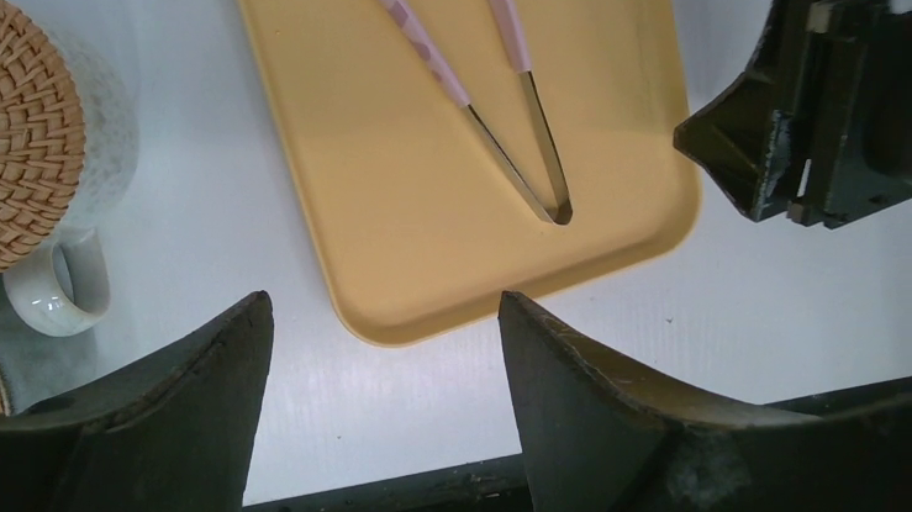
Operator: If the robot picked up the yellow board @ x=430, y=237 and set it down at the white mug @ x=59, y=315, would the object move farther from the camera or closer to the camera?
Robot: Closer.
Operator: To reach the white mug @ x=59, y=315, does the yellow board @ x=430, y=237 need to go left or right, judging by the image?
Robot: Left.
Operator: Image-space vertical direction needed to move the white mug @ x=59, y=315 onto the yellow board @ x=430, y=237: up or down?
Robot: Up.
